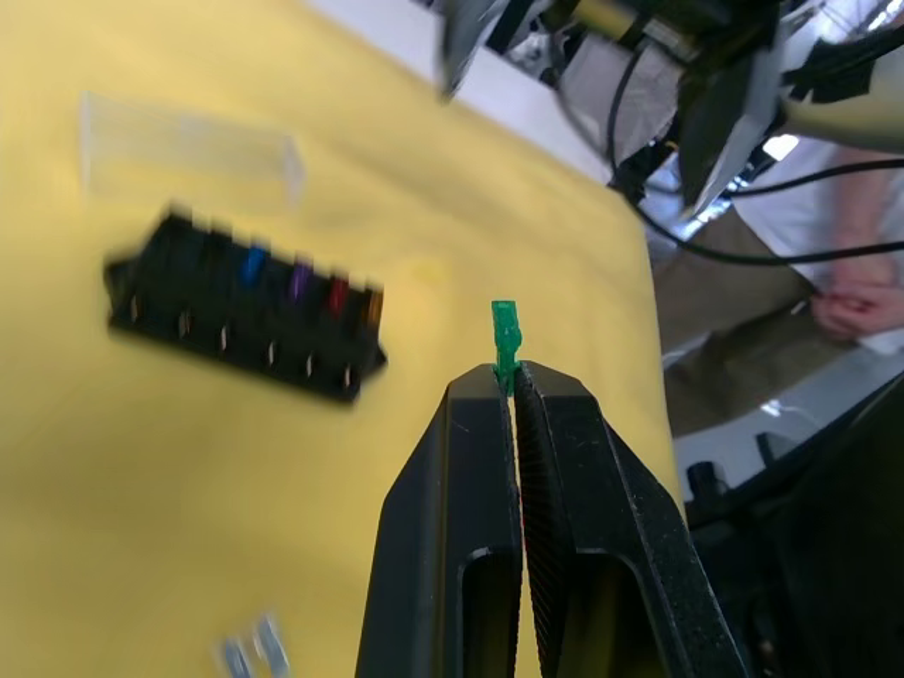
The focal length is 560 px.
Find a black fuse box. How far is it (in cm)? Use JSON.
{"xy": [202, 293], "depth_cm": 19.9}
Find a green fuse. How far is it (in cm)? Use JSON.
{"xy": [506, 331], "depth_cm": 10.6}
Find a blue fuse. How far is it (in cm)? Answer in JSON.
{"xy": [252, 264], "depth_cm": 20.9}
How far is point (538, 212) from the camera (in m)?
0.454
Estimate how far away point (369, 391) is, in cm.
24.4
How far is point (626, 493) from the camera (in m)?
0.064
